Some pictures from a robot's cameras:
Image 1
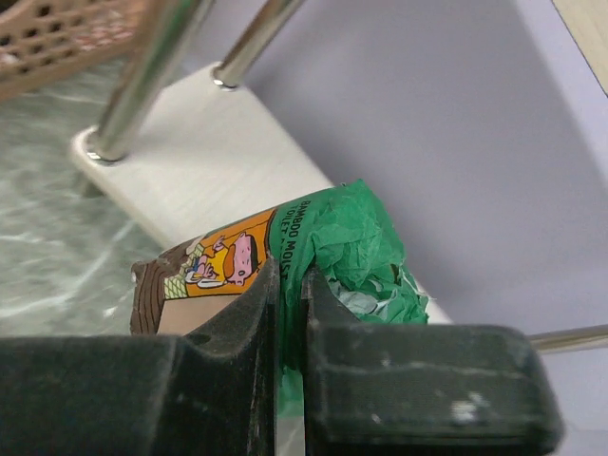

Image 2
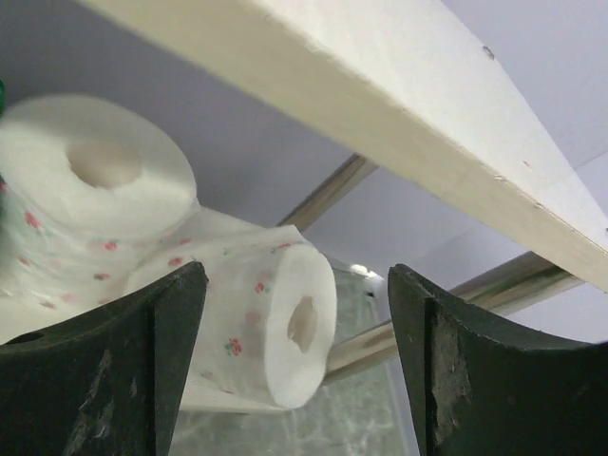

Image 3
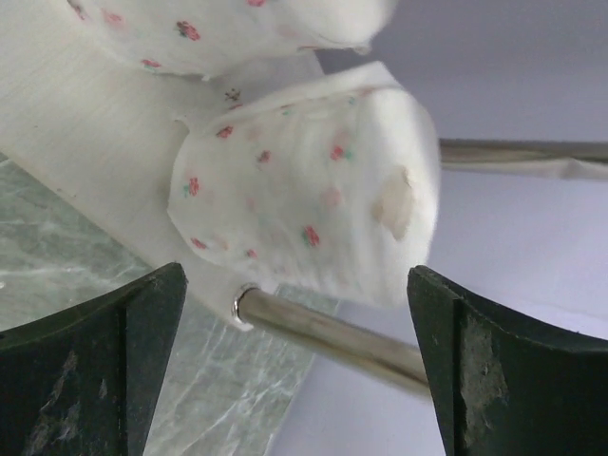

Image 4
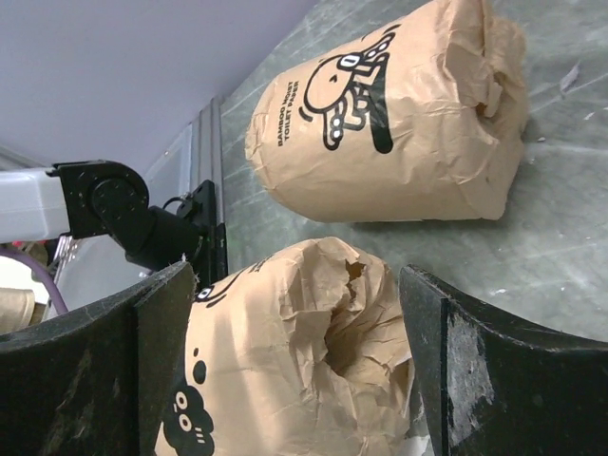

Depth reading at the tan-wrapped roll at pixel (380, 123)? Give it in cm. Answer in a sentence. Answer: I'd estimate 16.7 centimetres.
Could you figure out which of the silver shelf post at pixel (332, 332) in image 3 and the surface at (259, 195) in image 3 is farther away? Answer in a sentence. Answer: The more distant is the silver shelf post at pixel (332, 332) in image 3.
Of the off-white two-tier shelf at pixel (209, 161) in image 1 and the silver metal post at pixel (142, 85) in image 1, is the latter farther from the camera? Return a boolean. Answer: False
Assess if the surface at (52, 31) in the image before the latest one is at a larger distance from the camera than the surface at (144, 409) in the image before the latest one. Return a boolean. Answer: True
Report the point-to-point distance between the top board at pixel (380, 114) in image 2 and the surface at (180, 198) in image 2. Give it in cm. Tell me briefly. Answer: Best guess: 19.2 centimetres.
